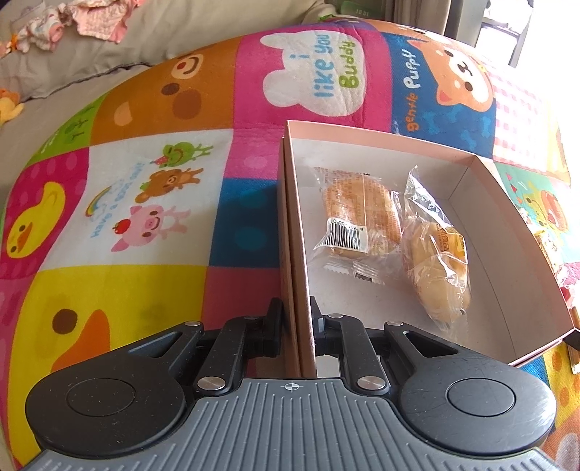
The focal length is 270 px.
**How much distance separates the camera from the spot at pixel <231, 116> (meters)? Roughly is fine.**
Around 0.29 m.

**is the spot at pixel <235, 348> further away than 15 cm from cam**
no

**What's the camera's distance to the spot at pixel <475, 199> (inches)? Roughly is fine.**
Its depth is about 8 in.

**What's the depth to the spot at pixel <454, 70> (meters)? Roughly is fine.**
The camera is 0.30 m from the spot at pixel <454, 70>.

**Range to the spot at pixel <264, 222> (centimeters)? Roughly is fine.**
Estimated at 21 cm.

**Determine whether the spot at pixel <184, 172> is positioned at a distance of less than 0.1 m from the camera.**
no

